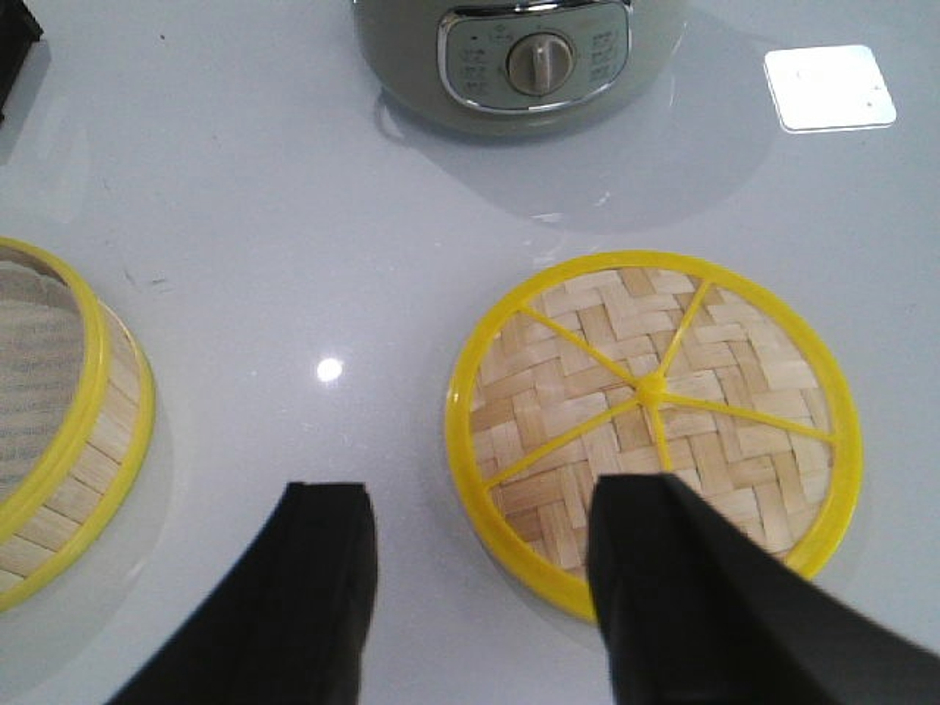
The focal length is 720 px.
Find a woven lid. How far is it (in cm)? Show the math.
Position in the image: (624, 360)
Edge pixels: (451, 463), (846, 387)
Apparent size = √((846 − 451)² + (463 − 387)²) = 402 px
True size ≈ 21.7 cm
Distance = focal length × true size / apparent size = 720 × 21.7 / 402 = 38.9 cm
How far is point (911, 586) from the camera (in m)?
0.358
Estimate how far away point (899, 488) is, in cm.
38.3
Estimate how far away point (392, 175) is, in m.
0.525
